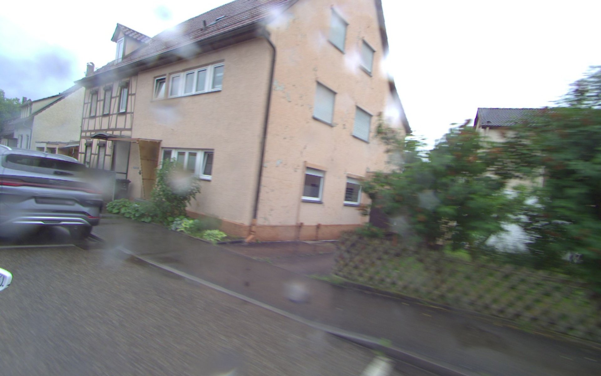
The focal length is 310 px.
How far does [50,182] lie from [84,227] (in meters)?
0.97

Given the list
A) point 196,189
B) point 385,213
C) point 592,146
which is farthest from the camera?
point 196,189

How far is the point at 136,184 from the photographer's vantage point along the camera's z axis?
13.0m

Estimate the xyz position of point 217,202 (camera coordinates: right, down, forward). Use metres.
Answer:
(-2.61, 0.19, 9.56)

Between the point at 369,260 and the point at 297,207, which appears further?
the point at 297,207

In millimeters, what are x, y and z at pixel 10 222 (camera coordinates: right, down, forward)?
(-4755, 418, 5042)

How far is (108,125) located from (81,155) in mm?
3709

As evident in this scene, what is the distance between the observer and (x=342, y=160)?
12156 mm

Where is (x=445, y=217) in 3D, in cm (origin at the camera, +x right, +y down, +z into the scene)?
(218, 30, 469)

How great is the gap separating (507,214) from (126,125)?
14.9m

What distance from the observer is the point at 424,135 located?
5234 millimetres

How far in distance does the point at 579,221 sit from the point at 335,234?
8.47 metres

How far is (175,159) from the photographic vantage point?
376 inches

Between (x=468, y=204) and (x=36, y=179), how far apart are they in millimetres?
7259

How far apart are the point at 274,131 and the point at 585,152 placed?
6797 millimetres

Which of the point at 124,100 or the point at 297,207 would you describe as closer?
the point at 297,207

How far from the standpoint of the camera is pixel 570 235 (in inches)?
171

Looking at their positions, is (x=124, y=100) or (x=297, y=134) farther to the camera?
(x=124, y=100)

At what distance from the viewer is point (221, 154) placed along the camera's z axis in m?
9.58

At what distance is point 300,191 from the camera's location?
33.6 feet

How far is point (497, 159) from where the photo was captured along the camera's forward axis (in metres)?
5.00

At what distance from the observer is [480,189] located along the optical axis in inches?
186

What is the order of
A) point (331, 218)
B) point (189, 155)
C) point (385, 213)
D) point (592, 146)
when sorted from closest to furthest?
1. point (592, 146)
2. point (385, 213)
3. point (189, 155)
4. point (331, 218)
